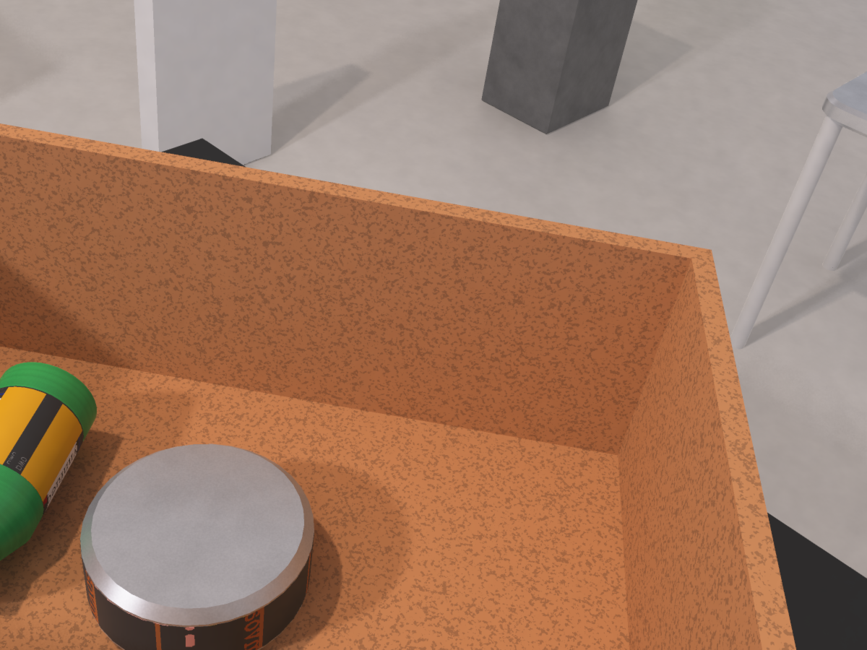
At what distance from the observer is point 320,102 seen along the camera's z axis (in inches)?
84.82

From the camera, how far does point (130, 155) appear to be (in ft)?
1.30

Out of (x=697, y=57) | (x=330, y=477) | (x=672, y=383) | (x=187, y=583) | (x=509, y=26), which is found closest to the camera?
(x=187, y=583)

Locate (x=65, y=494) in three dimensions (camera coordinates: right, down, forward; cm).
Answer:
(-15.4, 7.1, 40.6)

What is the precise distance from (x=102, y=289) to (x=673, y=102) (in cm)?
217.8

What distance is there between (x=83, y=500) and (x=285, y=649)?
110mm

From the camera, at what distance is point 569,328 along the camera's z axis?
426 millimetres

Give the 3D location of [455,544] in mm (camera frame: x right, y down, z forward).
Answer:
(9, 94, 414)

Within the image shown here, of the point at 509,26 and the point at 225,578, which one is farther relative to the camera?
the point at 509,26

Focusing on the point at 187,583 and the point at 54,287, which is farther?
the point at 54,287

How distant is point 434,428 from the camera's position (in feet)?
1.53

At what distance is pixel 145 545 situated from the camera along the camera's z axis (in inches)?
13.80

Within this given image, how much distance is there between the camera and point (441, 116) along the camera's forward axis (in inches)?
85.89

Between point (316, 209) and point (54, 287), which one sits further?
point (54, 287)

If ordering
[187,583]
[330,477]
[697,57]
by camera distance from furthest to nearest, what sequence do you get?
1. [697,57]
2. [330,477]
3. [187,583]

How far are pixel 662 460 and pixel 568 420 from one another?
0.255 ft

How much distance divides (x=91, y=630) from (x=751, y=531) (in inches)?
9.36

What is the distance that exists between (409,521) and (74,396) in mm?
150

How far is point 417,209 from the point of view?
1.301ft

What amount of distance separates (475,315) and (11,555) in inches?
8.31

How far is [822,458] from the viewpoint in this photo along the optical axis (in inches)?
58.39

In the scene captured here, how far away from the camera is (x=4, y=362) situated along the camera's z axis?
0.46 metres

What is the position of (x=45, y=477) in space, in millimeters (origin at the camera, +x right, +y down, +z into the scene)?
(-150, 59, 376)
